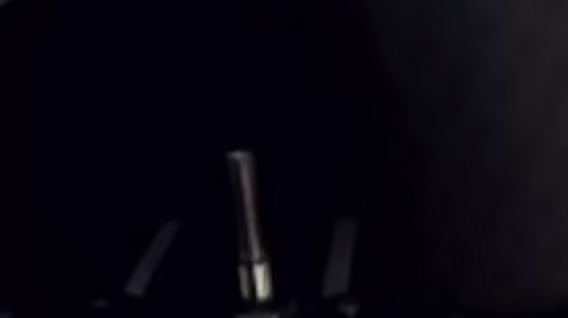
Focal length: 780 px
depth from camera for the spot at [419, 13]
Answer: Depth: 6.6 in.
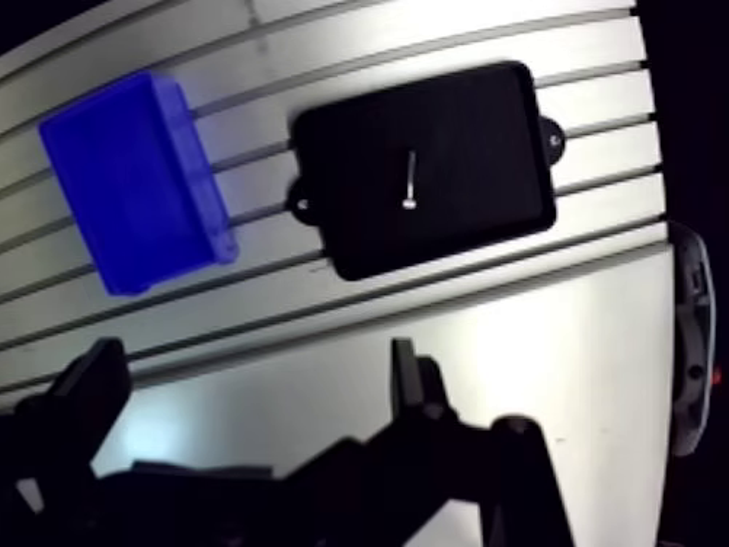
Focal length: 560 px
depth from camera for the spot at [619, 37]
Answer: Depth: 16.8 in.
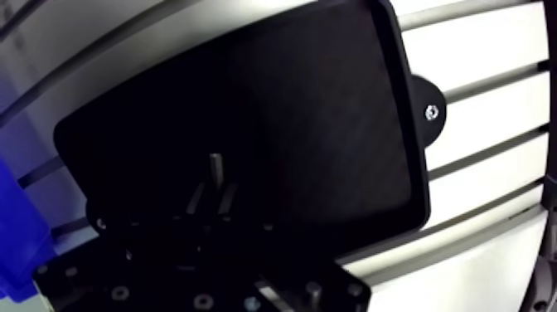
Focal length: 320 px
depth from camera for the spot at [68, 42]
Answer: Depth: 5.8 in.
